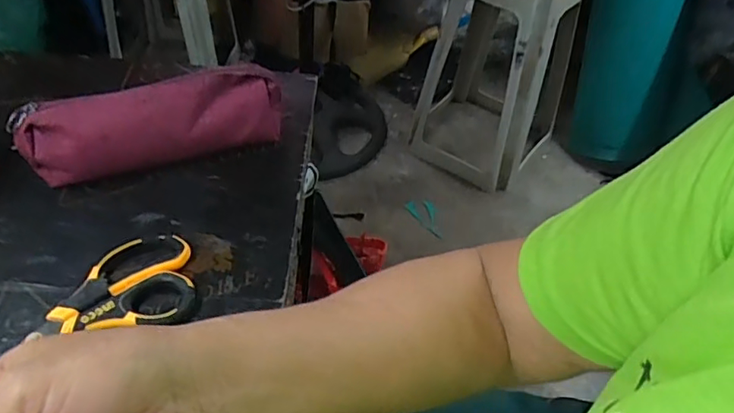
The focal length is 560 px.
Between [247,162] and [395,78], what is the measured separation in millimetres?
1417

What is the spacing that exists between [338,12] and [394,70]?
0.274 metres

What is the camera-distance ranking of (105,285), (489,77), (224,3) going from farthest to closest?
(224,3)
(489,77)
(105,285)

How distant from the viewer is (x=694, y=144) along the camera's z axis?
9.02 inches

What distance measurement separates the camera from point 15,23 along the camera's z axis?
5.797 ft

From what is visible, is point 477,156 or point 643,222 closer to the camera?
point 643,222

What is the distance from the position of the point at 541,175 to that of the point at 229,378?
1399 millimetres

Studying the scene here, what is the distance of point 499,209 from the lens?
4.852ft

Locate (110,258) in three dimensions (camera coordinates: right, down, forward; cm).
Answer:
(-20.2, 4.1, 43.7)

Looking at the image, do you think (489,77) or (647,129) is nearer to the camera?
(647,129)

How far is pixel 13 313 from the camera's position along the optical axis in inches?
16.08

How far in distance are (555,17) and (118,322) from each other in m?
1.121

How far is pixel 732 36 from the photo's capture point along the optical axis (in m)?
1.400

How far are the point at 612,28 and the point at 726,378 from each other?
1322 millimetres

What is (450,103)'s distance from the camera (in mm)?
1796

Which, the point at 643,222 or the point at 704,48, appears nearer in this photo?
the point at 643,222

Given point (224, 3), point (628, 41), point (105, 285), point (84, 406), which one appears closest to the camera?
point (84, 406)

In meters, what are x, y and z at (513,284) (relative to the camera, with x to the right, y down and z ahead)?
(0.086, 0.045, 0.327)

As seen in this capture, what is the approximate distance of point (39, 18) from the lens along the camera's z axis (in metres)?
1.818

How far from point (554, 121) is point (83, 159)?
4.197ft

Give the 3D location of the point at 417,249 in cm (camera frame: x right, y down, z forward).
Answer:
(12.5, 10.8, 140.1)

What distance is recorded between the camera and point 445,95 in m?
1.799

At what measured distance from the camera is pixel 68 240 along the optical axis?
45.9 cm
